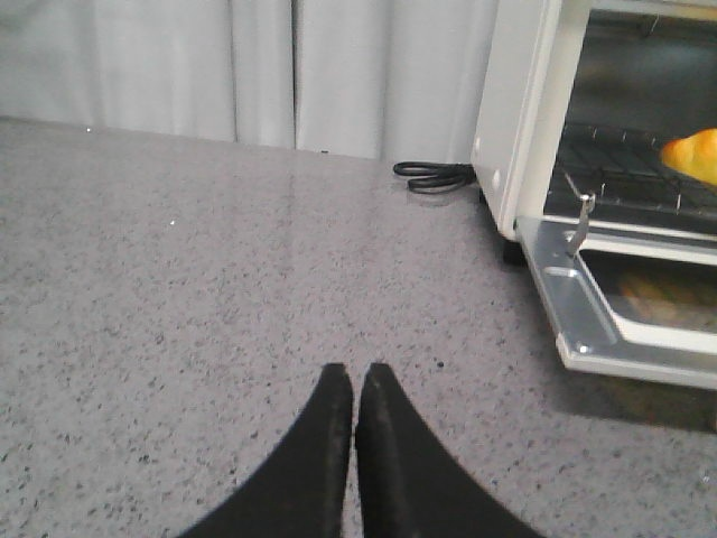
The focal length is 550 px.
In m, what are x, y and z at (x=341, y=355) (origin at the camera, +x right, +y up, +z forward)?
(-0.009, -0.056, 0.284)

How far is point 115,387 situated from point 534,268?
8.80 inches

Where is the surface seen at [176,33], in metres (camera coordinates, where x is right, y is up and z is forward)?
(-0.211, 0.247, 0.643)

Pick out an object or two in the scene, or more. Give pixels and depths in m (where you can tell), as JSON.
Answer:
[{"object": "black cord", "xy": [431, 175]}, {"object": "oven", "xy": [521, 124], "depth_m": 0.354}, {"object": "bread", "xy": [695, 155], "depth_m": 0.362}]

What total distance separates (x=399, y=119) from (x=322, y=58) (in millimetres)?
114

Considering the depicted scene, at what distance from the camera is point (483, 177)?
47.3 cm

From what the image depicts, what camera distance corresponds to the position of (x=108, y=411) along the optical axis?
233 mm

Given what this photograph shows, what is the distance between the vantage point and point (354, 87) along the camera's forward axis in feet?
2.11

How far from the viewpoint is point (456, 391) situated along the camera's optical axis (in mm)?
265

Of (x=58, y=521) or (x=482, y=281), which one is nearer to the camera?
(x=58, y=521)

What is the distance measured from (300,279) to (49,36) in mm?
519

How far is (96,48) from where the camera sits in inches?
26.20

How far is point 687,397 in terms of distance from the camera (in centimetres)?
27.8

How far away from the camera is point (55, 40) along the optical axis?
2.166ft

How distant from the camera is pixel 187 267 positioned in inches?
14.20

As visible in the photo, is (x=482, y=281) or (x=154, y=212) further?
(x=154, y=212)

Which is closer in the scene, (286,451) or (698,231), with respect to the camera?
(286,451)

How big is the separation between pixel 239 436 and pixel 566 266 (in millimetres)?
202
